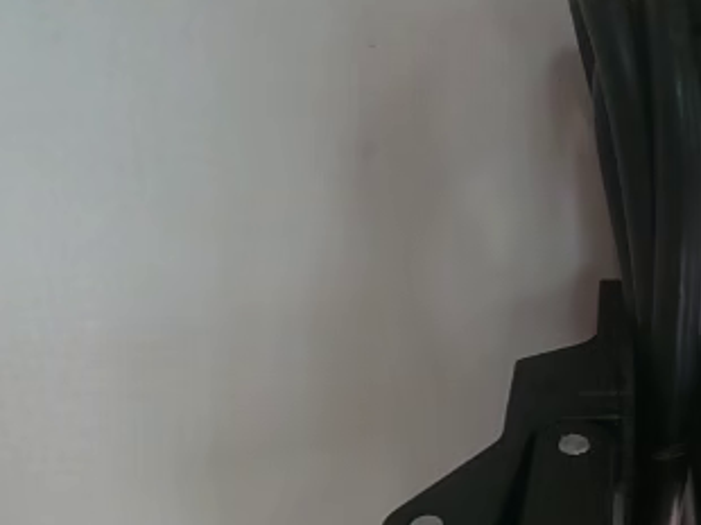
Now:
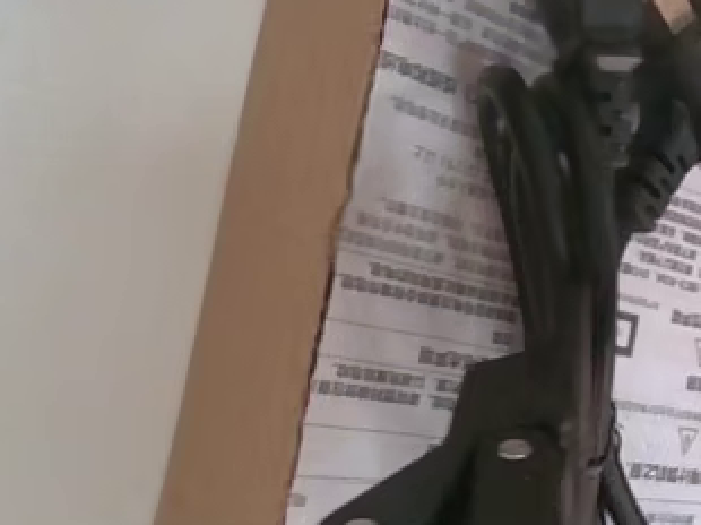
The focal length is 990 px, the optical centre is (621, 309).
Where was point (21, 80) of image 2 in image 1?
out of view
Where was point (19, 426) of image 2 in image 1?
out of view
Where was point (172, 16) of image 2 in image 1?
out of view
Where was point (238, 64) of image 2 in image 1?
out of view
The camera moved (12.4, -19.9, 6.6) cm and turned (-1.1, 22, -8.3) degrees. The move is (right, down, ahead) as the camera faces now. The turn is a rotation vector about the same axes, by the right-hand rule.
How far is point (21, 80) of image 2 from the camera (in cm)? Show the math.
Match in image 1: out of view, so can't triangulate
Depth ≈ 15.0 cm
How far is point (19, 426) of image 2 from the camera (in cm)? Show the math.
Match in image 1: out of view, so can't triangulate
Depth ≈ 15.3 cm
